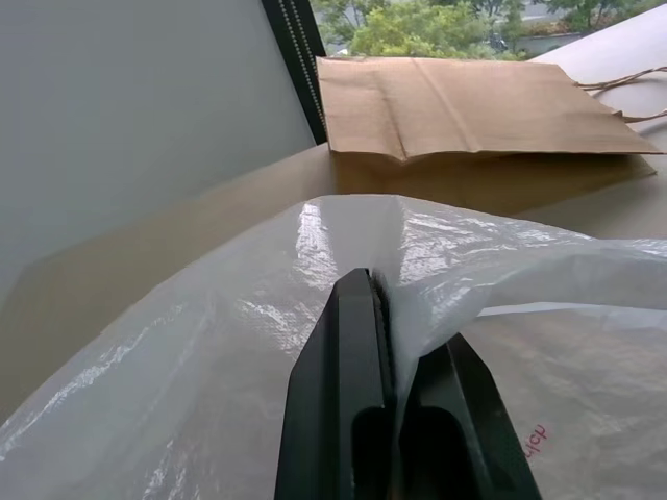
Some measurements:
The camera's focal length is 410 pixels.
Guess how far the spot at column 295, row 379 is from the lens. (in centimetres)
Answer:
6.6 cm
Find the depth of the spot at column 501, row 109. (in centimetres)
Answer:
38.3 cm
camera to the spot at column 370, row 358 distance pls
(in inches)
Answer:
2.5 in
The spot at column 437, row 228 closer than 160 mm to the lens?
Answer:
yes
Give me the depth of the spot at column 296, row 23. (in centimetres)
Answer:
74.4 cm
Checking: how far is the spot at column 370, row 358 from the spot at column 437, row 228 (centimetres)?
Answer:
4.5 cm
